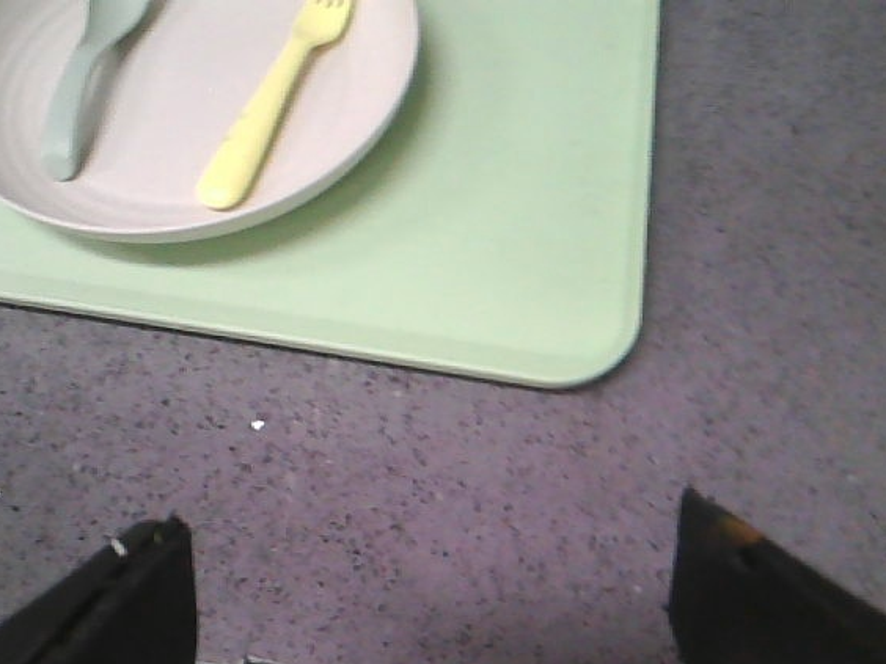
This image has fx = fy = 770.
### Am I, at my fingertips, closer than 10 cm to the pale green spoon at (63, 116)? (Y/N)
N

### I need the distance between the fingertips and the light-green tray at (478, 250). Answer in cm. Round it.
23

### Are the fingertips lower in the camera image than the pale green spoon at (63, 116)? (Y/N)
Y

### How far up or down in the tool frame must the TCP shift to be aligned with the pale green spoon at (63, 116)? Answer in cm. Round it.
up 5

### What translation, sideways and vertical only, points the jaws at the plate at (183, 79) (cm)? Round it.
left 12, up 7

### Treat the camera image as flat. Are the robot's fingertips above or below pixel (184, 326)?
below

